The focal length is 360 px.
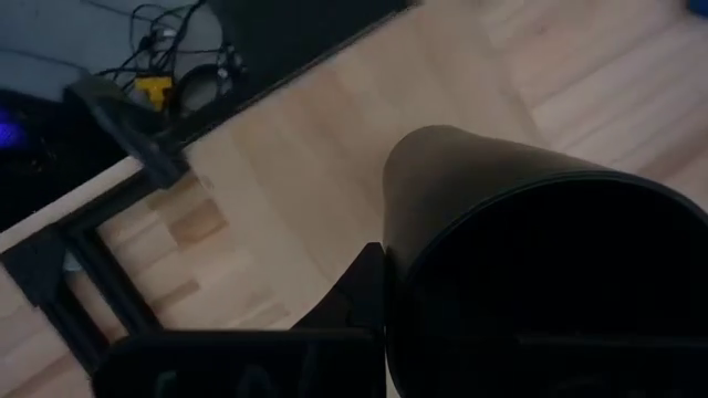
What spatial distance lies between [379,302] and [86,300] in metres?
0.40

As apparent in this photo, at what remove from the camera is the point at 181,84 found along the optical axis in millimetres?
1091

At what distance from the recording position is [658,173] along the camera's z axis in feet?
1.28

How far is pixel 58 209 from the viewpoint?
33.9 cm

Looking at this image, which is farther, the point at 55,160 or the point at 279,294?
the point at 55,160

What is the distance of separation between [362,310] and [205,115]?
18.8 centimetres

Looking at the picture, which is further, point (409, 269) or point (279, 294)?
point (279, 294)

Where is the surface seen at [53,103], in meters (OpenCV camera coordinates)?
(-0.667, -0.218, 0.780)

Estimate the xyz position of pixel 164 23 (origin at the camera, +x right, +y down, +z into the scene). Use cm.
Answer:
(-59.3, -55.1, 109.2)

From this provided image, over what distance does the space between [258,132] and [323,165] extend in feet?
0.14

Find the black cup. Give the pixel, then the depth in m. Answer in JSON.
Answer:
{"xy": [531, 275], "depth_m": 0.142}

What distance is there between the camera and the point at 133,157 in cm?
31.7

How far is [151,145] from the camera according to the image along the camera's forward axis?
323 millimetres

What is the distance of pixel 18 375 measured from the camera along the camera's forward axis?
356 millimetres

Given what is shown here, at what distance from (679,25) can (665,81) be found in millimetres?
60

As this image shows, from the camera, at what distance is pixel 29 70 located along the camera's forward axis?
1076mm

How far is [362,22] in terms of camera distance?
215mm

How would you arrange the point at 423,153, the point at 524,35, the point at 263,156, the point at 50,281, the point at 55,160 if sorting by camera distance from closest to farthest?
the point at 423,153, the point at 263,156, the point at 50,281, the point at 524,35, the point at 55,160
